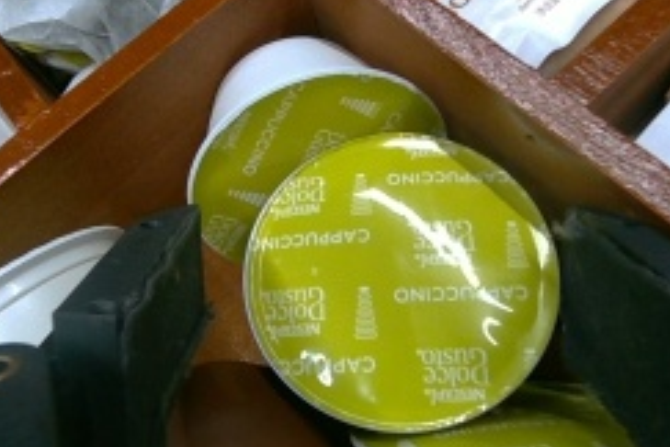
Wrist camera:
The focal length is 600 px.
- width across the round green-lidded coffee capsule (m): 0.046
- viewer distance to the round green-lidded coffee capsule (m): 0.099
